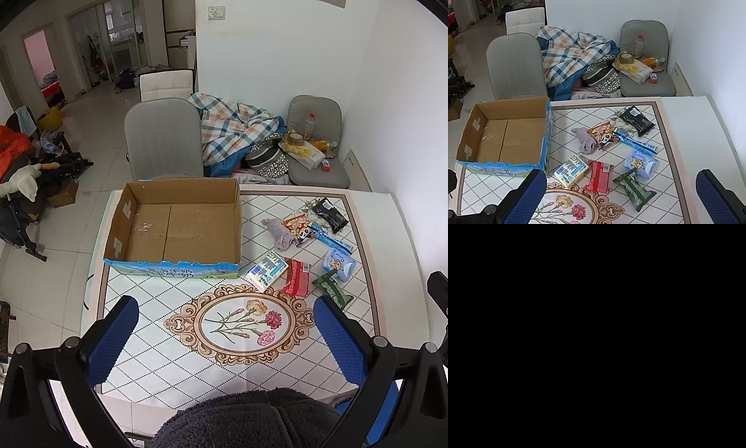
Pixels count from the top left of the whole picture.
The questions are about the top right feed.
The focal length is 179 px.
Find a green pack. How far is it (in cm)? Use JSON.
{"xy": [635, 188], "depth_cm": 46.7}
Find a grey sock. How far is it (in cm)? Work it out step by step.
Pixel: (585, 140)
Edges: (580, 127), (591, 154)
Span in pixels = sqrt((591 - 580)^2 + (154 - 127)^2) = 29 px
True span ≈ 9.4 cm
Depth = focal length * true span / span in pixels = 179 * 9.4 / 29 = 58.0 cm
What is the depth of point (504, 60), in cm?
83.1
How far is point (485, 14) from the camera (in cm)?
296.1
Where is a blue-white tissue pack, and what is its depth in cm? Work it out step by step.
Pixel: (642, 164)
Edges: (628, 157), (654, 172)
Span in pixels = sqrt((654 - 628)^2 + (172 - 157)^2) = 30 px
True span ≈ 9.3 cm
Depth = focal length * true span / span in pixels = 179 * 9.3 / 30 = 55.5 cm
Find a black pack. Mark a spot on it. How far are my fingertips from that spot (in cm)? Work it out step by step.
Where the fingertips would meet: pixel (622, 168), depth ≈ 12.9 cm
Black pack: pixel (637, 120), depth ≈ 64.4 cm
Forward = object depth - fingertip depth = 64.4 - 12.9 = 51.5 cm
Right of the fingertips ≈ 5.8 cm
Down from the fingertips ≈ -3.2 cm
Total distance = sqrt(forward^2 + right^2 + down^2) = sqrt(51.5^2 + 5.8^2 + (-3.2)^2) = 51.9 cm
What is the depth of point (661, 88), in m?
1.192
